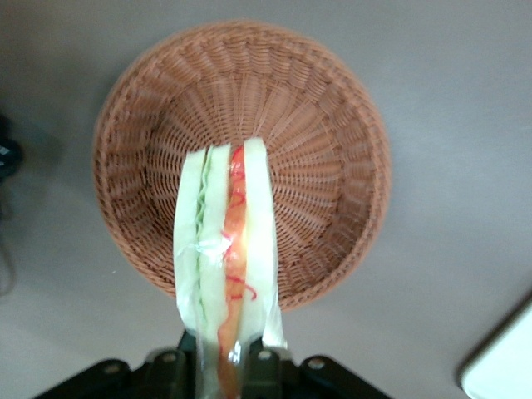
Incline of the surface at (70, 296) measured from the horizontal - 0°
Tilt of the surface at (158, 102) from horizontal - 56°
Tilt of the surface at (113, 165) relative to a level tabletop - 59°
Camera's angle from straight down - 17°
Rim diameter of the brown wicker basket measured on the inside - 267mm
